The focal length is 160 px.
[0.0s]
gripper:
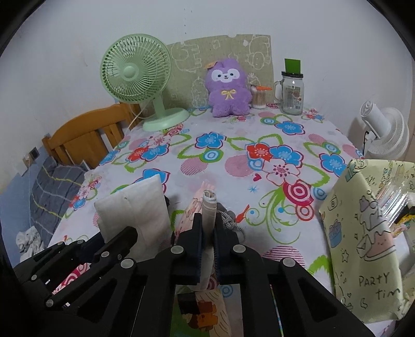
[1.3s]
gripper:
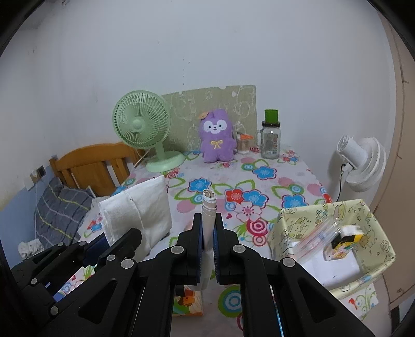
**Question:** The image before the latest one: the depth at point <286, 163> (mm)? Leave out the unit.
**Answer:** 269

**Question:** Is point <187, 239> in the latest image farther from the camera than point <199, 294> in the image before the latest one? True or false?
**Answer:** False

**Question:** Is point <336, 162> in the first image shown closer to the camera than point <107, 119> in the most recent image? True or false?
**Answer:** True

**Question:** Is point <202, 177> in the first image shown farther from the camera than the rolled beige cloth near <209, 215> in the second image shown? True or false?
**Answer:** True

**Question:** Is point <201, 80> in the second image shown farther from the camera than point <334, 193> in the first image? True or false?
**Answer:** True

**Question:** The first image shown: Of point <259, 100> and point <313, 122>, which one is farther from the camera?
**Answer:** point <259, 100>

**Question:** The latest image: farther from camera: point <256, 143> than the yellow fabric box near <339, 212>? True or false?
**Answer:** True

